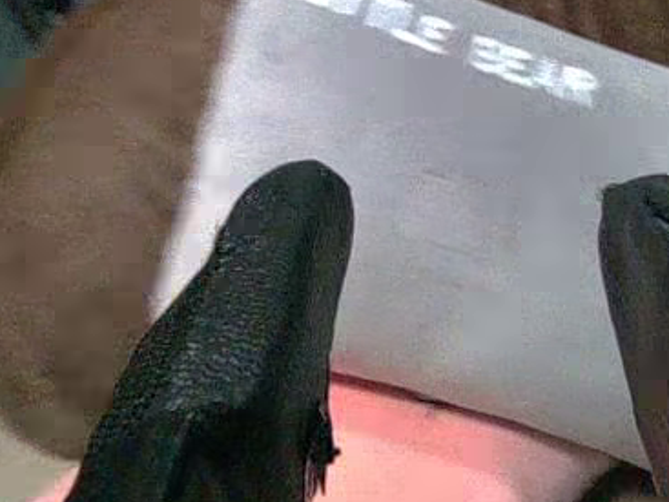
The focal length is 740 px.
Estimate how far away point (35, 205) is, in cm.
55.6
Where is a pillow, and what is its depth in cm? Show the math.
Pixel: (474, 126)
Edge pixels: (479, 411), (599, 45)
Span in pixels = √((599 - 479)² + (411 - 45)²) = 385 px
Physical span ≈ 21.0 cm
Distance = focal length × physical span / span in pixels = 740 × 21.0 / 385 = 40.4 cm
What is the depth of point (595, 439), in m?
0.406
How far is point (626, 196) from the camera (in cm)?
9.5
